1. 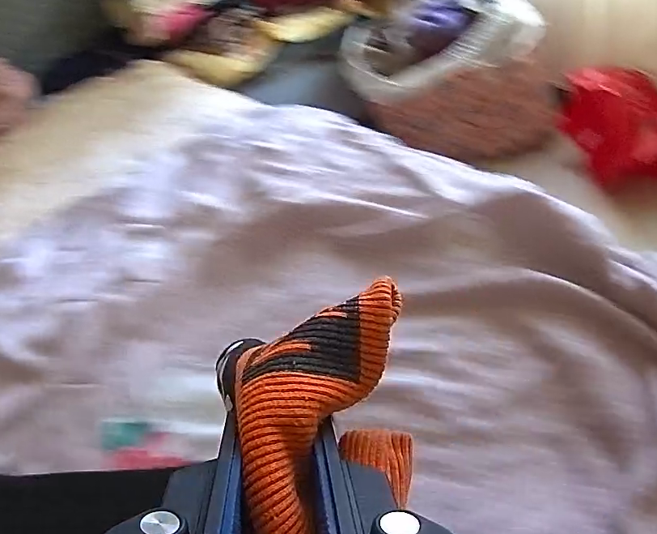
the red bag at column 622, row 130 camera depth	100.6 cm
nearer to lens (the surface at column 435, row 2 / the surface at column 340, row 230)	the surface at column 340, row 230
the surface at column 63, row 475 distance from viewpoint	23.1 cm
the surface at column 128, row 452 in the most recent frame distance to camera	24.0 cm
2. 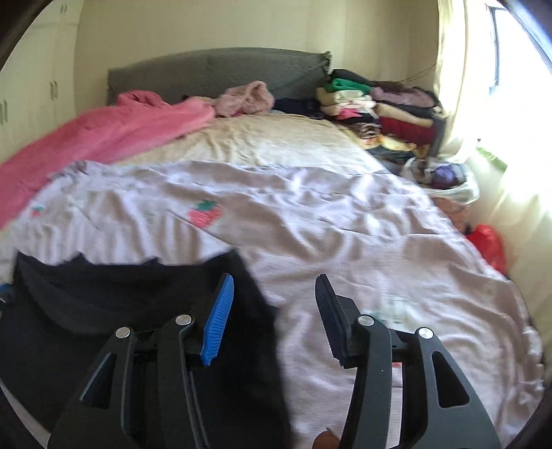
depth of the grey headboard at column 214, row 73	141.8 cm
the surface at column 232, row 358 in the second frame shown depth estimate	14.7 cm
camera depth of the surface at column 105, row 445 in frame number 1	24.6 cm
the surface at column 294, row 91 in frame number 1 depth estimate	143.6 cm
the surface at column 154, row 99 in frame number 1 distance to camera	93.9 cm
